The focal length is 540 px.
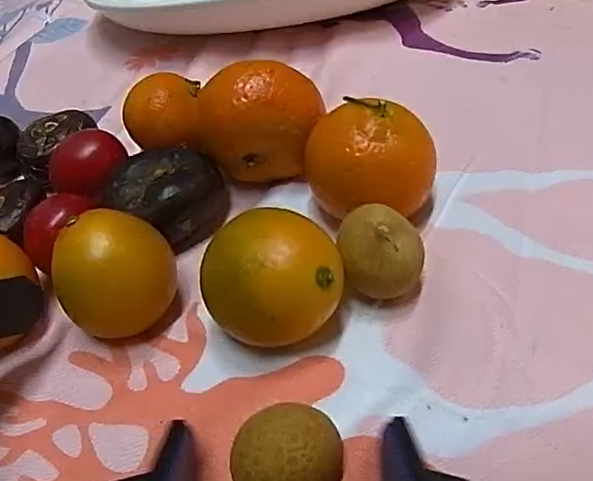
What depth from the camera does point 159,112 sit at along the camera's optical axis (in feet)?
0.62

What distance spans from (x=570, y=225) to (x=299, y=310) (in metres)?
0.10

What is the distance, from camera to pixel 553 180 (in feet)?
0.57

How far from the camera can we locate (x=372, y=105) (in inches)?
6.23

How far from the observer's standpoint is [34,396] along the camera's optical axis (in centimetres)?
14.7

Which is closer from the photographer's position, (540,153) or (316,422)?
(316,422)

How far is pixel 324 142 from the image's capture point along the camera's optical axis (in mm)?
160

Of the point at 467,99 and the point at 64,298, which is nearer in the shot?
the point at 64,298

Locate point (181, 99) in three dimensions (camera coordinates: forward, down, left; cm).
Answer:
(19.3, -5.3, 4.2)

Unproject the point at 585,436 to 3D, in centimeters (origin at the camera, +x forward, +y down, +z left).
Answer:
(11.3, 4.6, -7.1)

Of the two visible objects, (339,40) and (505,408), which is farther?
(339,40)

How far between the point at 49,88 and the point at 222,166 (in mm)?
170

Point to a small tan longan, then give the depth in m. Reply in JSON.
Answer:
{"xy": [286, 458], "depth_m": 0.106}

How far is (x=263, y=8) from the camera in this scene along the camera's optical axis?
9.43 inches

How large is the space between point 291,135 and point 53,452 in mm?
121

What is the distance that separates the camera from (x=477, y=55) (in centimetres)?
23.9

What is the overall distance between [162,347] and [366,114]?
90mm

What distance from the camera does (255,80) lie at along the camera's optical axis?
17.4 centimetres
